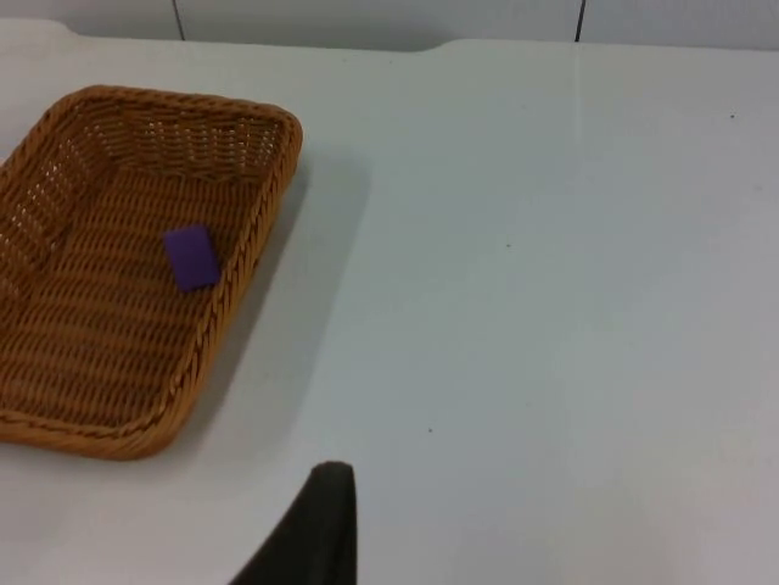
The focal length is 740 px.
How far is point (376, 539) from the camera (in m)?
0.398
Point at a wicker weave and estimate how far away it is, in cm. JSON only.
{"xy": [106, 350], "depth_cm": 48.6}
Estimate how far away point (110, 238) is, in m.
0.555
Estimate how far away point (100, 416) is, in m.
0.453
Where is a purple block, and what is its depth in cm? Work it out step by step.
Pixel: (192, 258)
Edges: (182, 227), (201, 285)
Span in the image = √((201 - 182)² + (285 - 227)²) = 61 px
Physical span ≈ 4.1 cm
Distance = focal length · physical span / span in the image = 740 · 4.1 / 61 = 49.7 cm
